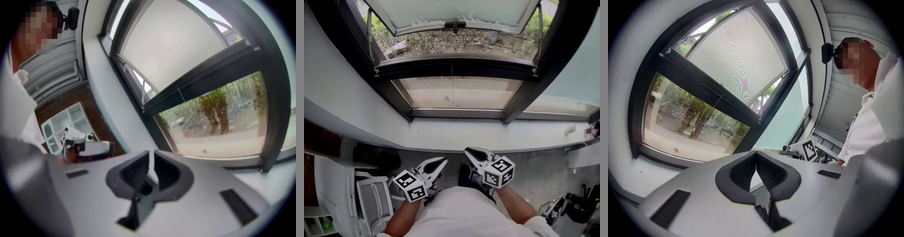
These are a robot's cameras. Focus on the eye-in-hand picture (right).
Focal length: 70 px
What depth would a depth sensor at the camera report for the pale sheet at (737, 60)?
52.4 centimeters.
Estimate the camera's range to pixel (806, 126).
257.0 centimeters.
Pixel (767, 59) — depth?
60.1 centimeters.
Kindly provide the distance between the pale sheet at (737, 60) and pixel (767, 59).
31.5 centimeters.
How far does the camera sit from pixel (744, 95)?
78.3 centimeters.
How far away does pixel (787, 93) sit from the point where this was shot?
69.2 centimeters.
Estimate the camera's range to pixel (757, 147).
98.3 centimeters.
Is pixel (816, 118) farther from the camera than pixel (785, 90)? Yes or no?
Yes.
